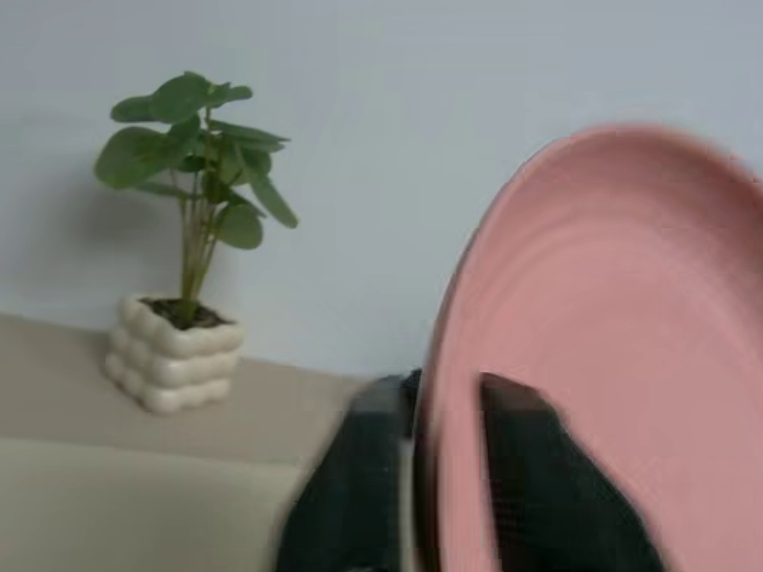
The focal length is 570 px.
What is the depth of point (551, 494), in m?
0.068
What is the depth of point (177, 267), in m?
0.572
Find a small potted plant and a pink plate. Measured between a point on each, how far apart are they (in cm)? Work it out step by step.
Small potted plant: pixel (174, 348), depth ≈ 46.4 cm
Pink plate: pixel (636, 281), depth ≈ 16.2 cm
Gap across the image ≈ 24.9 cm
Depth gap = 46.4 − 16.2 = 30.2 cm
Straight-line distance = √(gap across the image² + depth gap²) = √(24.9² + 30.2²) = 39.1 cm
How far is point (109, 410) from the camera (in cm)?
45.5
